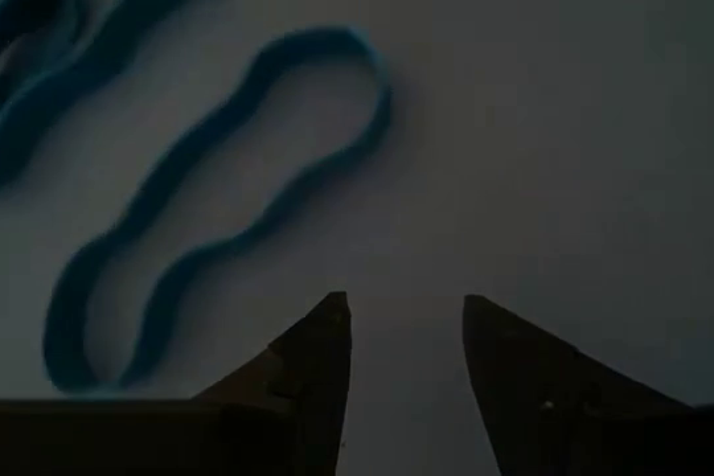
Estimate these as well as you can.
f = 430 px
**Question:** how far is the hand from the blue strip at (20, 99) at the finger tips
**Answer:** Something like 16.9 cm.

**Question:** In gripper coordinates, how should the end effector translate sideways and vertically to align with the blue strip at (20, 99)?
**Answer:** Move the gripper 14.4 cm left and 5.1 cm up.

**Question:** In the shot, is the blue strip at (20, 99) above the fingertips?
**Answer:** Yes.

